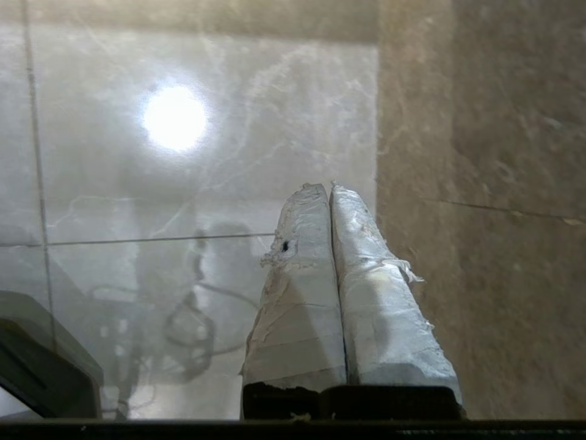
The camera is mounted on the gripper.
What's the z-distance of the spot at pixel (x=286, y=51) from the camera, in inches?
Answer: ~25.3 in.
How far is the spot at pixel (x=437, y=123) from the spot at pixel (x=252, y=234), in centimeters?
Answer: ~33.8 cm.
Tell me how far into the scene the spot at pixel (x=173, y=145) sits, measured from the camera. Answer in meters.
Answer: ~0.613 m.
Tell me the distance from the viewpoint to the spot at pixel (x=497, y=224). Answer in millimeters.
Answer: ~436 mm.
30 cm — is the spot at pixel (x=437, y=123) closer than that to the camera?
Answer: No.
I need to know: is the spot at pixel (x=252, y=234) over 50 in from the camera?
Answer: No.
